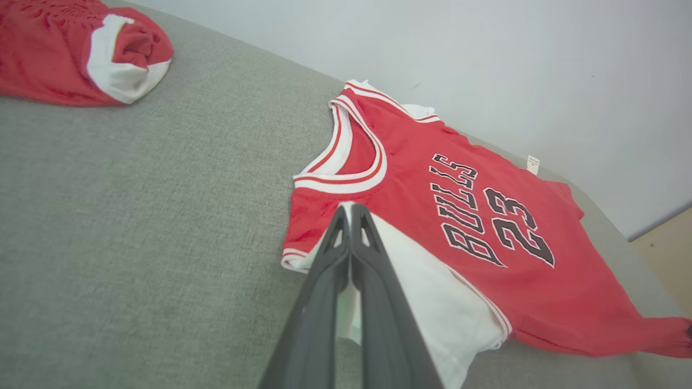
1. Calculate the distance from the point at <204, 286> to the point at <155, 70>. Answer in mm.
Roughly 203 mm in a straight line.
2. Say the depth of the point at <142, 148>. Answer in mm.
Maybe 181 mm.
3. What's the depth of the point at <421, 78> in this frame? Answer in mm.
It's about 579 mm away.
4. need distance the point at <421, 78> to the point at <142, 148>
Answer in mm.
About 562 mm apart.
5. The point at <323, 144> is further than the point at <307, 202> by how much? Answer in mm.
That's about 59 mm.
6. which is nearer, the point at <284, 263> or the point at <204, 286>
Closer: the point at <204, 286>
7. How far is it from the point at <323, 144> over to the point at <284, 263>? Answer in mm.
Around 134 mm.
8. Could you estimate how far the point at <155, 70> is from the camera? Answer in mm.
224 mm.
